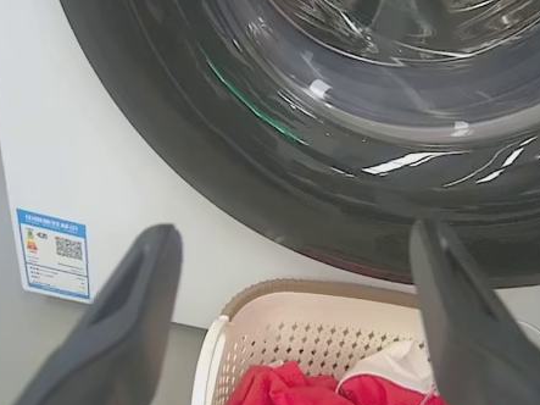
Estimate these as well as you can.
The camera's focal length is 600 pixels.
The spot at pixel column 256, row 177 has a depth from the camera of 0.466 m.
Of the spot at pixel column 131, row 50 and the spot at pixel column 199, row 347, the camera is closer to the spot at pixel column 131, row 50.
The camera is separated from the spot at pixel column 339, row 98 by 0.471 m.
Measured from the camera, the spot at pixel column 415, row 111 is 0.467 m away.
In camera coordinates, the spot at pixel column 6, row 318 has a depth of 0.617 m.
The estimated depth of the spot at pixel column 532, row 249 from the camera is 0.441 m.
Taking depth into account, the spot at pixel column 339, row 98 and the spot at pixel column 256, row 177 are 0.092 m apart.
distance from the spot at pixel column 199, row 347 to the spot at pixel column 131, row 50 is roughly 0.336 m
